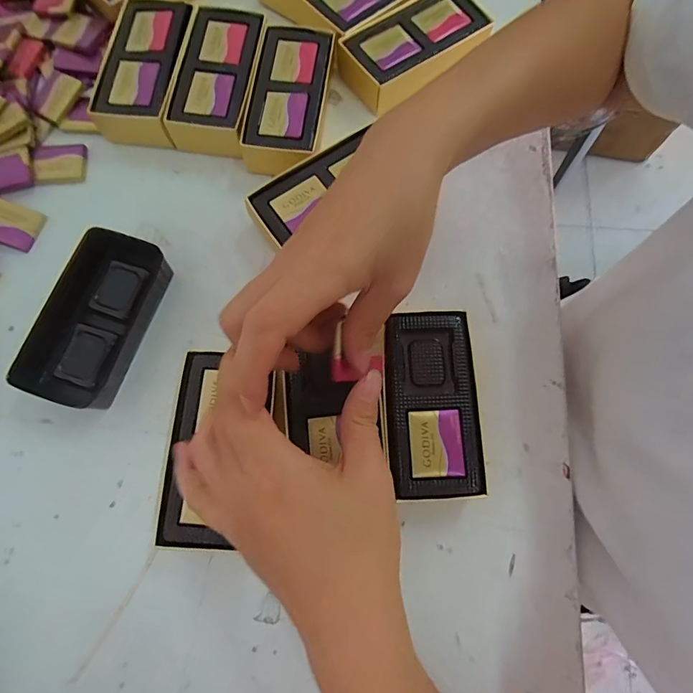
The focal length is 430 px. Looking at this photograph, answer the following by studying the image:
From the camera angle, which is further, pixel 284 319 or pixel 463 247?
pixel 463 247

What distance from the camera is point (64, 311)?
0.287m

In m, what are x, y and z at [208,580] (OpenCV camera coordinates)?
(-0.086, 0.145, 0.266)

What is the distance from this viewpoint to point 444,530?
27.1cm

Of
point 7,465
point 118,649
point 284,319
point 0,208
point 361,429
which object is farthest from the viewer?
point 0,208

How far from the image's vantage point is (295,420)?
25.7 cm

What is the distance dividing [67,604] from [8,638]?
36mm

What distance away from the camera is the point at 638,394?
23.8 cm

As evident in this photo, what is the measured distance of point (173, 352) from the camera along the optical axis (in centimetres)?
30.1

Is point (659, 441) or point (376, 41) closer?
point (659, 441)

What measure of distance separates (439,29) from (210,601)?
0.439 metres

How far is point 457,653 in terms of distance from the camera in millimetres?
251

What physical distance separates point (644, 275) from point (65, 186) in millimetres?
413

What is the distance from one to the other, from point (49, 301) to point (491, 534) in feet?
1.064

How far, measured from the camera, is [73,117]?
1.121 ft

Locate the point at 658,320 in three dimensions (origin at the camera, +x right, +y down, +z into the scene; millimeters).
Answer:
(170, -14, 233)

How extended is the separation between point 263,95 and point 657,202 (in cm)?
120.8

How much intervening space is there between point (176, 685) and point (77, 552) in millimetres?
98

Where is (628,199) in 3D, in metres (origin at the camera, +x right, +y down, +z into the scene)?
(0.748, -0.390, 1.137)

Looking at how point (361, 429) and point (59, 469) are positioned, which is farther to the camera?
point (59, 469)

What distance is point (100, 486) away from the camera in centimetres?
27.5

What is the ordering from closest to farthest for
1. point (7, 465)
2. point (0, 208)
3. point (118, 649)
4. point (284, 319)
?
point (284, 319) → point (118, 649) → point (7, 465) → point (0, 208)

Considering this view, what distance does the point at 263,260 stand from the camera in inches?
12.38
